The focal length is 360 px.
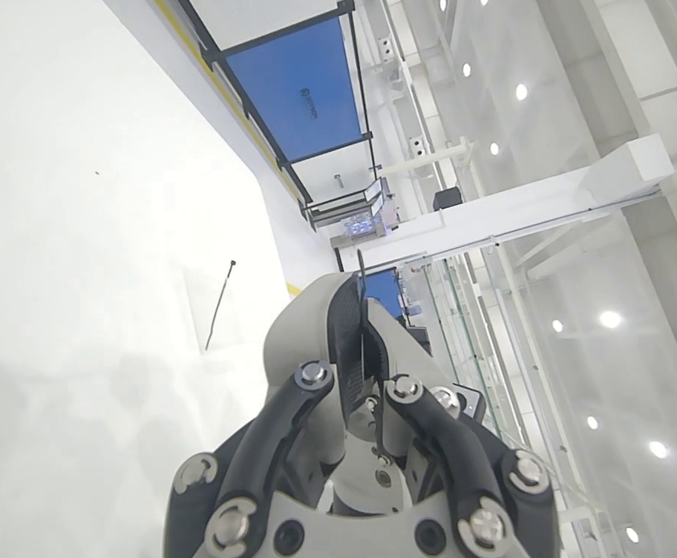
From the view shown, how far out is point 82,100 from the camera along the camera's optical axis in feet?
0.987

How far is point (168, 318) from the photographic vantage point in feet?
1.053

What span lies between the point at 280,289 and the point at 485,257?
544.3cm

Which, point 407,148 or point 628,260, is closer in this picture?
point 628,260

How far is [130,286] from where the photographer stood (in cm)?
29.1

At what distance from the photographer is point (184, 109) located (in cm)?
48.6

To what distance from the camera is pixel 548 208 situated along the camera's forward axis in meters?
3.384

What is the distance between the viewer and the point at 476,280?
18.242 feet

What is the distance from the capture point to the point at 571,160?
3541mm

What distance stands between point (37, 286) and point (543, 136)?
482.4 centimetres

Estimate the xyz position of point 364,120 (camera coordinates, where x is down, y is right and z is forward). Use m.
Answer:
(-1.422, 0.243, 3.092)

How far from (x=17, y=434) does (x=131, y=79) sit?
35.7cm

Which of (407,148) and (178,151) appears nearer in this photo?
(178,151)

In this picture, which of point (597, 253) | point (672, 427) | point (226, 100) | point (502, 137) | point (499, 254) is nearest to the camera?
point (226, 100)

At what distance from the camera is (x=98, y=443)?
0.710ft

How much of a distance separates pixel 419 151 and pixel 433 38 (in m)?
1.809

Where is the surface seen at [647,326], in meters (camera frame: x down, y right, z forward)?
(0.470, 3.080, 3.071)

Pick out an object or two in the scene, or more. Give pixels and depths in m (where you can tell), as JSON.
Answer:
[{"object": "worktop", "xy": [38, 184], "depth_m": 0.238}, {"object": "zip tie", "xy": [361, 266]}]
